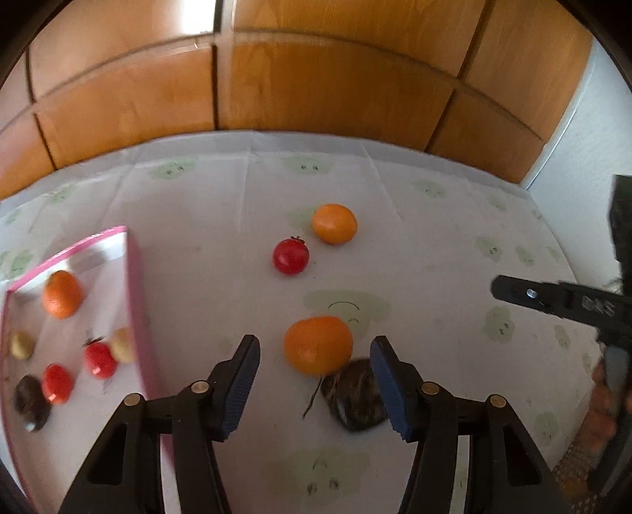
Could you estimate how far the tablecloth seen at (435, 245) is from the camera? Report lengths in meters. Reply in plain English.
The camera is separated from the tablecloth seen at (435, 245) by 0.243 meters.
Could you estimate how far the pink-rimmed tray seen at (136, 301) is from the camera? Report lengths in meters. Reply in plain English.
The camera is separated from the pink-rimmed tray seen at (136, 301) by 0.136 meters.
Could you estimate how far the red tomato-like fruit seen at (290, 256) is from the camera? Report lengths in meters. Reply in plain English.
The camera is separated from the red tomato-like fruit seen at (290, 256) by 0.179 meters.
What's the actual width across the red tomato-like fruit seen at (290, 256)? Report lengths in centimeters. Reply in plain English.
Side to side, the width of the red tomato-like fruit seen at (290, 256) is about 2.9 centimeters.
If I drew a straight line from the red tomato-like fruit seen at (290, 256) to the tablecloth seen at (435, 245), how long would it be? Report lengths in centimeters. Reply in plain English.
From the red tomato-like fruit seen at (290, 256) to the tablecloth seen at (435, 245) it is 16.5 centimeters.
